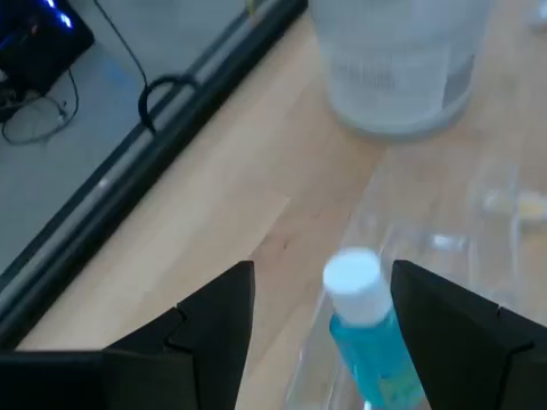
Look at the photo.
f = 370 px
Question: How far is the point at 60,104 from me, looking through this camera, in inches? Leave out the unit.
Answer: 75.6

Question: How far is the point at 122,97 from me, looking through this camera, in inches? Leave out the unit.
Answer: 70.8

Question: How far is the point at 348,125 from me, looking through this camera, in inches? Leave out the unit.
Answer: 10.9

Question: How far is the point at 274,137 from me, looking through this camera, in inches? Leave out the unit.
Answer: 11.6

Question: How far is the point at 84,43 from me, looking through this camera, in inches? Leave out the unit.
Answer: 82.1

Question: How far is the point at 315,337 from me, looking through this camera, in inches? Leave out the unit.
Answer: 8.5

